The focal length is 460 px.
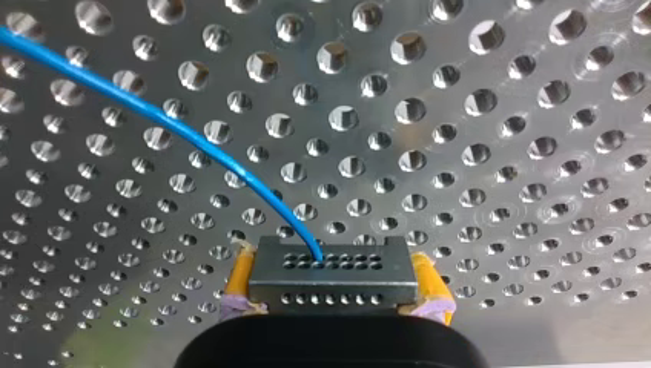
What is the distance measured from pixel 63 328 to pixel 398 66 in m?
0.22

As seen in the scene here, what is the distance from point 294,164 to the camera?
0.518 feet

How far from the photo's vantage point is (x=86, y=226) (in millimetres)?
182

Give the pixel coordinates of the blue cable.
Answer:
[154,115]

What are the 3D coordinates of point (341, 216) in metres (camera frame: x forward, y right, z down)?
(0.172, 0.005, 0.008)

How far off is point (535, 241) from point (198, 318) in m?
0.16

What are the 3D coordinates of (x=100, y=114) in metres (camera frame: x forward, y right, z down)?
(0.143, -0.070, -0.025)

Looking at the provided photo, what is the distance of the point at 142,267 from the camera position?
7.86 inches

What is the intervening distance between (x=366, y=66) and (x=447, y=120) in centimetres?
3.1

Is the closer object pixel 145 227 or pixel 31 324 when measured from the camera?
pixel 145 227

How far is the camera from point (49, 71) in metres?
0.13

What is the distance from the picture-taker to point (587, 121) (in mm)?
139

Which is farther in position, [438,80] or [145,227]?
[145,227]

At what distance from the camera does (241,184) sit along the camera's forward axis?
0.538 ft

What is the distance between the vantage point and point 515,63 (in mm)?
128

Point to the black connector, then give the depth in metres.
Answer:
(330, 281), 0.113 metres

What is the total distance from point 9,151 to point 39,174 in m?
0.01

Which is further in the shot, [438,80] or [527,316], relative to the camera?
[527,316]

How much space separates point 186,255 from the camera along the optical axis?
0.19 m
